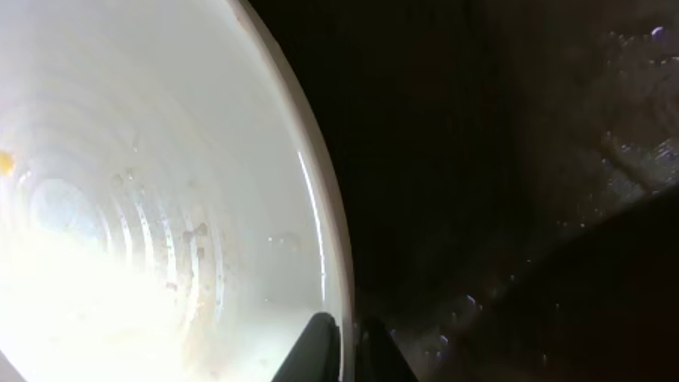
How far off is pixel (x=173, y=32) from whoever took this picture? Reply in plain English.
Roughly 10.7 centimetres from the viewpoint.
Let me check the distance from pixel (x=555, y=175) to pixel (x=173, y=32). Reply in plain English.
Around 8.5 centimetres.
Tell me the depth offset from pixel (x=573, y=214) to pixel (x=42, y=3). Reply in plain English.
It's 3.4 centimetres deeper.
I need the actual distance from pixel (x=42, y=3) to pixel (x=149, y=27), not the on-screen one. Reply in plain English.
roughly 3.5 centimetres
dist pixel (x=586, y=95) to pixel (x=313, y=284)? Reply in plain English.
The distance is about 6.7 centimetres.
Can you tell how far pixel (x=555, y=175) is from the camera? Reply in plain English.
It's roughly 8.6 centimetres from the lens.
